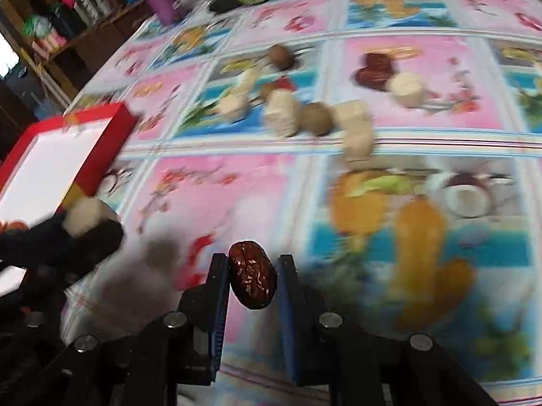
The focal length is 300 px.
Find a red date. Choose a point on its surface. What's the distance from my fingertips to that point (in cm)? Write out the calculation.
Where the fingertips would meet: pixel (254, 267), depth ≈ 12.9 cm
Red date: pixel (252, 279), depth ≈ 10.8 cm
Ahead = object depth - fingertip depth = 10.8 - 12.9 = -2.1 cm
Right of the fingertips ≈ -0.1 cm
Down from the fingertips ≈ -0.1 cm
Distance = √(ahead² + right² + down²) = √((-2.1)² + (-0.1)² + (-0.1)²) = 2.1 cm
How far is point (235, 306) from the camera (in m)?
0.142
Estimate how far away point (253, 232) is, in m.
0.166
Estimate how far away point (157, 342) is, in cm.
6.6
